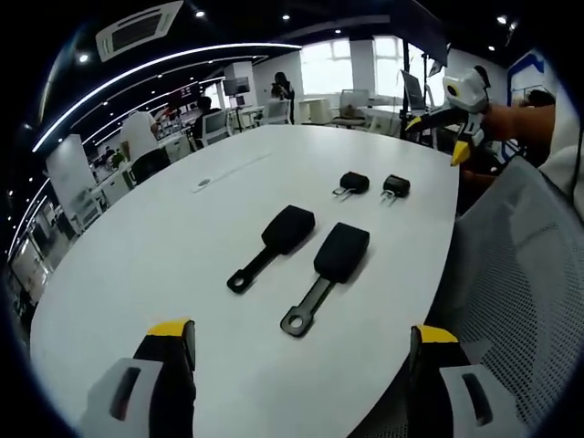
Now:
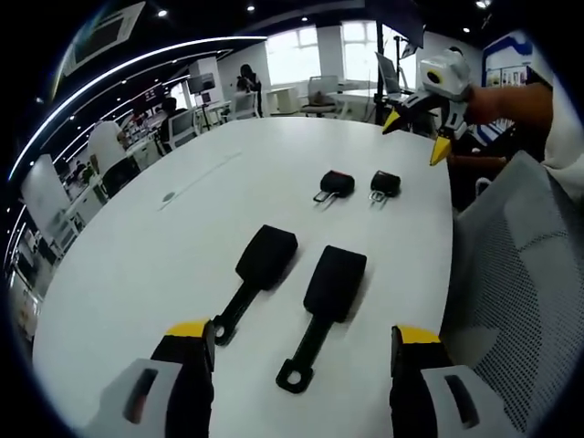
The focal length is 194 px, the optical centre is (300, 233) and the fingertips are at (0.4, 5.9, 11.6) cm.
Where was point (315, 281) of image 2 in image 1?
[324, 248]
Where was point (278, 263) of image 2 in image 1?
[297, 235]
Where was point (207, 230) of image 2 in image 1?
[238, 209]
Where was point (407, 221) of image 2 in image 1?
[412, 217]
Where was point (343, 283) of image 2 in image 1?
[348, 252]
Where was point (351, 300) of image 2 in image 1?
[354, 267]
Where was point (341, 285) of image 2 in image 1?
[346, 251]
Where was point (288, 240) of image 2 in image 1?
[308, 217]
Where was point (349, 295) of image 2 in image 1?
[353, 262]
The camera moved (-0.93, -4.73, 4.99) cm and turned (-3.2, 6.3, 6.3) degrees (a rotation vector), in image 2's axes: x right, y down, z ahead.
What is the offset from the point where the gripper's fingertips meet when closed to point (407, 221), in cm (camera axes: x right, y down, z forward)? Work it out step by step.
Match in image 1: (412, 217)
Lens distortion: too large to triangulate
Estimated depth ≈ 26.6 cm
Right of the camera ≈ 16.4 cm
Down from the camera ≈ -1.9 cm
Offset = (right, down, depth) - fingertips = (16.4, -1.9, 26.6) - (0.4, 5.9, 11.6) = (16.0, -7.8, 15.0) cm
Between the fingers? no
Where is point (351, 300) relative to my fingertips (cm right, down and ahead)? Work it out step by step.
Match in image 1: (354, 267)
Lens distortion: too large to triangulate
Estimated depth ≈ 18.1 cm
Right of the camera ≈ 5.1 cm
Down from the camera ≈ 6.7 cm
Offset = (right, down, depth) - fingertips = (5.1, 6.7, 18.1) - (0.4, 5.9, 11.6) = (4.7, 0.8, 6.5) cm
Between the fingers? no
